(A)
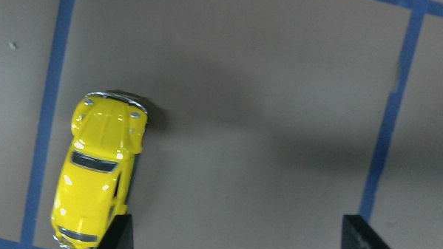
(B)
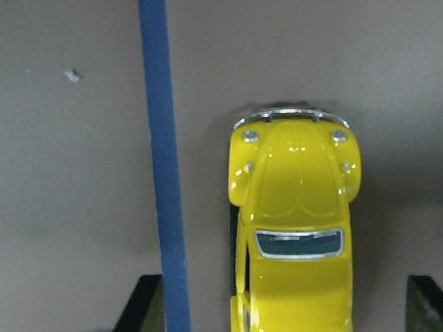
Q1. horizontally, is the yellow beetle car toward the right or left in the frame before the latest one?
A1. left

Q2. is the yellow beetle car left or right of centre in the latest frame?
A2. right

